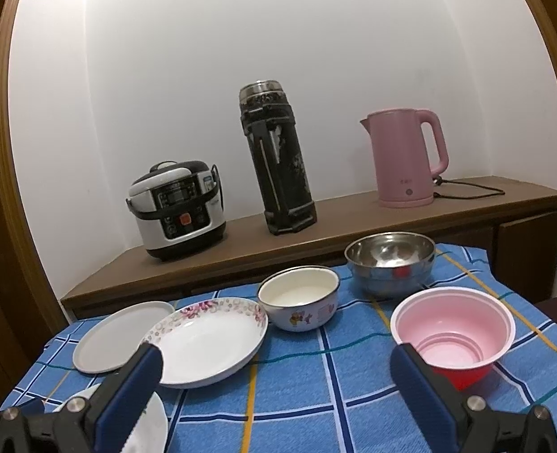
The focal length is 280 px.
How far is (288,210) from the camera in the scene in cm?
56.0

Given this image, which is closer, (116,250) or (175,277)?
(175,277)

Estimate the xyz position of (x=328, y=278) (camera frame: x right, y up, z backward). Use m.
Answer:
(0.067, -0.068, -0.357)

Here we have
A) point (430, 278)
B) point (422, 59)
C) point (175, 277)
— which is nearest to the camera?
point (430, 278)

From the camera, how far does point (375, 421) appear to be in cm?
16.4

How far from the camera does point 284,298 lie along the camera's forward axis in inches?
14.82

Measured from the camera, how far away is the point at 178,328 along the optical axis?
354 millimetres

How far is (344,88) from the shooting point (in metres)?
0.789

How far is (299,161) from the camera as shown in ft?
1.884

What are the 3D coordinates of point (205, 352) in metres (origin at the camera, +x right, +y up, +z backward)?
(-0.090, -0.153, -0.303)

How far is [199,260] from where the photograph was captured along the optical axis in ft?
1.755

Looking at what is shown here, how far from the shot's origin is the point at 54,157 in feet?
1.902

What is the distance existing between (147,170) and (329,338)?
81.9 centimetres

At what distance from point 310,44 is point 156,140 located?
0.596m

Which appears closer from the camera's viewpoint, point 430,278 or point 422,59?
point 430,278

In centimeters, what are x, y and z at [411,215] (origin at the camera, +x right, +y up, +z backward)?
(27.4, 3.0, -52.1)

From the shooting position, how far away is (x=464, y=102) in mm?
776

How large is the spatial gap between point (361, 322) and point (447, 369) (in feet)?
0.510

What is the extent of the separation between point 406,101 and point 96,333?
106.0 cm

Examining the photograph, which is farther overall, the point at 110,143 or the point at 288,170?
the point at 110,143

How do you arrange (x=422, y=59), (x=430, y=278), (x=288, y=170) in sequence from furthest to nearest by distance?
(x=422, y=59), (x=288, y=170), (x=430, y=278)

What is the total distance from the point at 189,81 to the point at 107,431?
94.6cm

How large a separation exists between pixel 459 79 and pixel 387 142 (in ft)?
1.950
